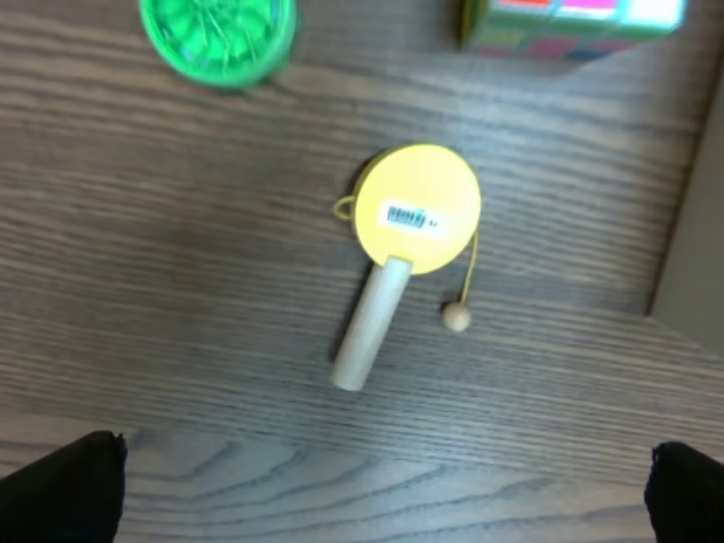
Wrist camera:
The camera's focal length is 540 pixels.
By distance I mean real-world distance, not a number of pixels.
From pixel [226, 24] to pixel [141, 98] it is 5.0 cm.
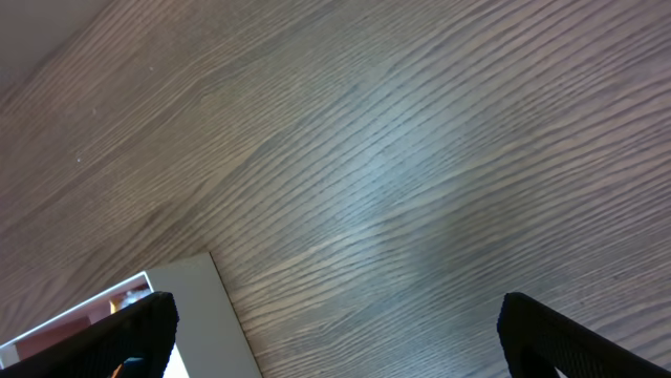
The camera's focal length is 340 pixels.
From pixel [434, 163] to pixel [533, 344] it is 24.6 cm.
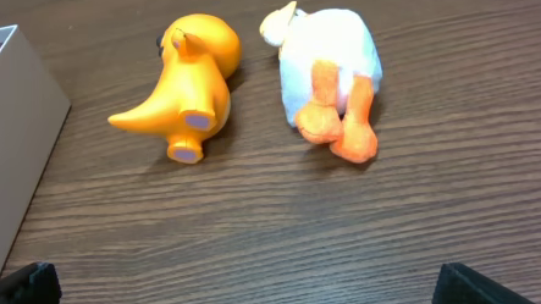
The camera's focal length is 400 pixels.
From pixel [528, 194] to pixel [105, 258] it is 26.9 cm.
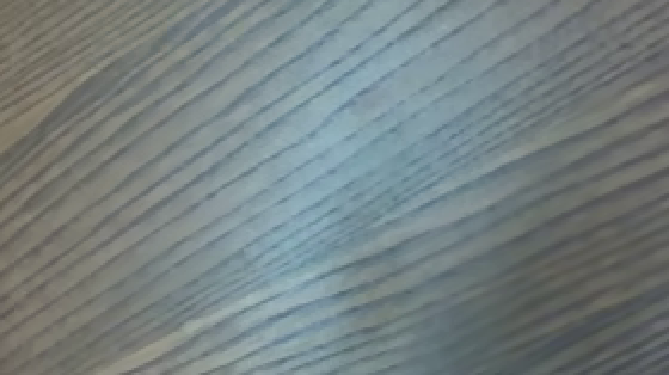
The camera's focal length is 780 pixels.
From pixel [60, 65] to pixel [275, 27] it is 10.2 cm.
